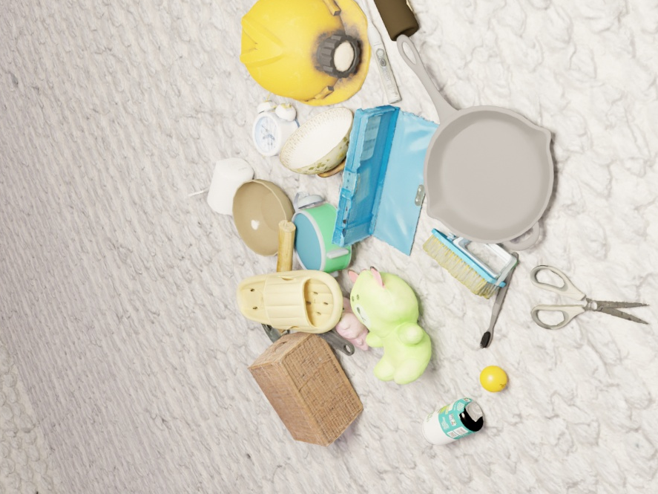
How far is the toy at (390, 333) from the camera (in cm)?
111.7
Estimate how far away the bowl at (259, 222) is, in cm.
131.4
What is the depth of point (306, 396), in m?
1.212
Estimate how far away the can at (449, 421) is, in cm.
109.4
